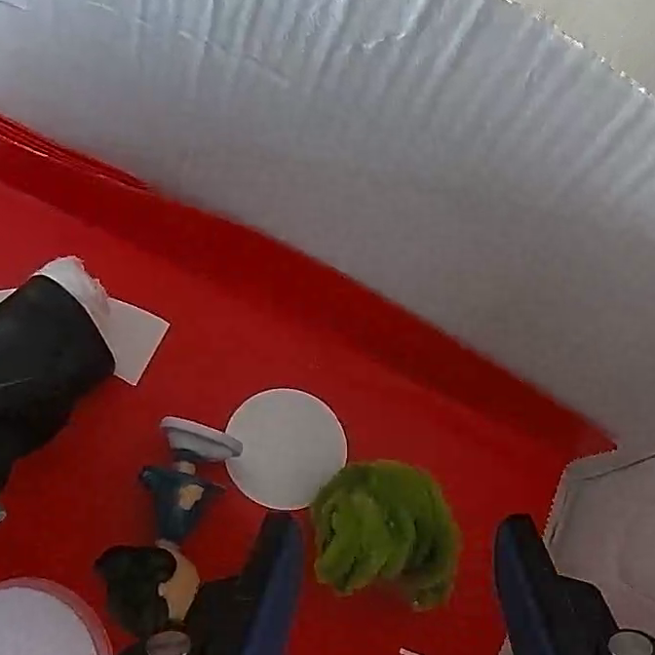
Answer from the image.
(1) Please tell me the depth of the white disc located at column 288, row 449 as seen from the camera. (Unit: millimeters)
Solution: Close to 152 millimeters.
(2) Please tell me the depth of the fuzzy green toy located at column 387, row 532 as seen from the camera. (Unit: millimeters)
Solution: Close to 130 millimeters.
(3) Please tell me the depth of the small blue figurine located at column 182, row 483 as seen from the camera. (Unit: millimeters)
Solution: Close to 125 millimeters.
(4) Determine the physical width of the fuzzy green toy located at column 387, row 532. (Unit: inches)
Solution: It measures about 1.4 inches.
